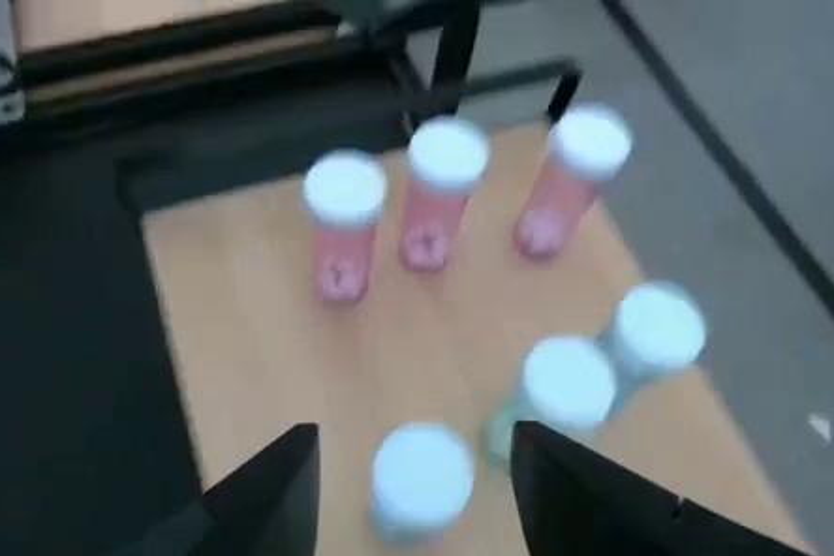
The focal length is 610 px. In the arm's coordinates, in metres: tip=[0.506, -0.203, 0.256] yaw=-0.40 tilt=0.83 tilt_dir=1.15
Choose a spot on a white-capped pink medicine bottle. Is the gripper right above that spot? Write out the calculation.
White-capped pink medicine bottle: at (346, 177)
Spot straight below the gripper: (391, 511)
Error right in the image ≈ -0.013 m
Error up in the image ≈ 0.111 m
Image right, in the arm's axes = (cos(yaw), sin(yaw)) = (cos(-0.40), sin(-0.40)) = (0.921, -0.389)
Image up, in the arm's axes = (-sin(yaw), cos(yaw)) = (0.389, 0.921)
Move = error right * image right + error up * image up = -0.013 * (0.921, -0.389) + 0.111 * (0.389, 0.921) = (0.031, 0.107) m
New position = tip + move = (0.506, -0.203) + (0.031, 0.107) = (0.537, -0.096) m
Distance to move = sqrt(0.031^2 + 0.107^2) = 0.111 m
Lined up (within 0.02 m)? 0.111 >= 0.02, so no
